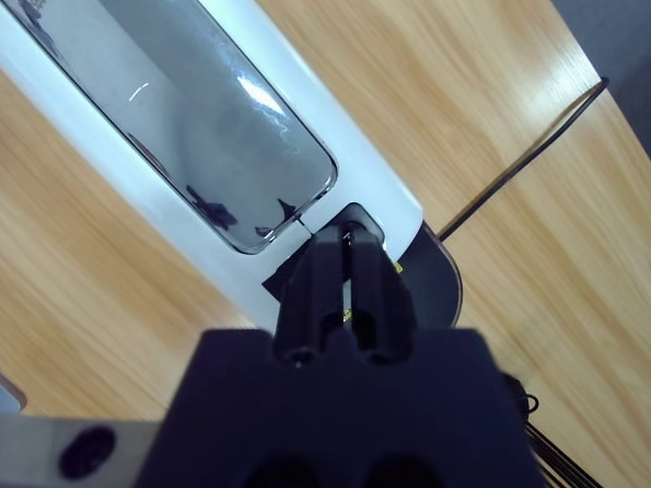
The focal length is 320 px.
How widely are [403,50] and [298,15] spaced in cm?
10.9

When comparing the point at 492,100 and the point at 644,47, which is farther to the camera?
the point at 644,47

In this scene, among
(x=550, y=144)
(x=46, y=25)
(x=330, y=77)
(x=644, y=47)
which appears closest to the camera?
(x=46, y=25)

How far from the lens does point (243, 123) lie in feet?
0.377

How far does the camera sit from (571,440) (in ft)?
1.290

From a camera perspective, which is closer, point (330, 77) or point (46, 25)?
point (46, 25)

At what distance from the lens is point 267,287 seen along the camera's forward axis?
4.77 inches

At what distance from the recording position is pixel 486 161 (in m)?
0.349

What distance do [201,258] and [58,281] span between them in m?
0.289

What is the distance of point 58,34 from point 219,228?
80mm

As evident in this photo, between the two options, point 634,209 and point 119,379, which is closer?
point 119,379

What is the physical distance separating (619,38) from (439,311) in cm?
159.7

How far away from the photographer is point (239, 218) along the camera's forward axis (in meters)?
0.119

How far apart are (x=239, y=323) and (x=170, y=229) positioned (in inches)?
9.35

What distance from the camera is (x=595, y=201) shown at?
1.197 feet

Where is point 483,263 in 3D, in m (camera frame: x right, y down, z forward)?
(0.178, 0.022, 0.360)

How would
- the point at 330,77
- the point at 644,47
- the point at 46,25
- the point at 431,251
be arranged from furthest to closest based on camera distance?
the point at 644,47 > the point at 330,77 > the point at 431,251 > the point at 46,25

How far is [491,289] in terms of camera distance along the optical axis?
1.193 ft

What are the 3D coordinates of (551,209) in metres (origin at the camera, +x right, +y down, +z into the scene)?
(0.259, -0.040, 0.361)

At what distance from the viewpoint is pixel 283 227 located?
11.8cm

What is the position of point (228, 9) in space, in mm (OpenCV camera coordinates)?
(-34, -81, 115)

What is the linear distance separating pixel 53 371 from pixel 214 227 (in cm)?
33.9

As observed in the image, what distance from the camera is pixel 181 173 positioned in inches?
4.57
